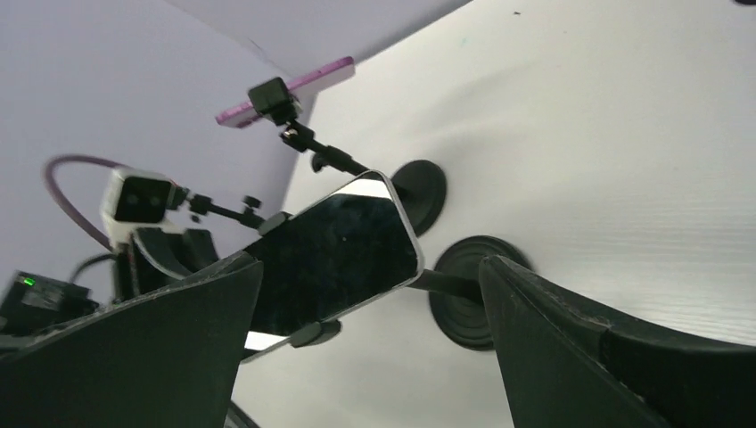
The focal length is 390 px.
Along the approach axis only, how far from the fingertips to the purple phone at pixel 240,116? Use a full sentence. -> Projected onto the approach axis, the distance from the fingertips to the purple phone at pixel 240,116 comes to 23.7 cm.
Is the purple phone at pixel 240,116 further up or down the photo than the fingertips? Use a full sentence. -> In the photo, the purple phone at pixel 240,116 appears further up.
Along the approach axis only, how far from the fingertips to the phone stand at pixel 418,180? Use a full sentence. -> Projected onto the approach axis, the distance from the fingertips to the phone stand at pixel 418,180 comes to 27.5 cm.
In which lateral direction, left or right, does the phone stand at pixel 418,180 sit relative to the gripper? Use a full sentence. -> The side of the gripper that the phone stand at pixel 418,180 is on is the right.
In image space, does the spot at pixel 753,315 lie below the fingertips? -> Yes.
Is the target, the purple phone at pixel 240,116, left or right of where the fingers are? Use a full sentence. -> For alignment with the purple phone at pixel 240,116, the direction of travel is left.
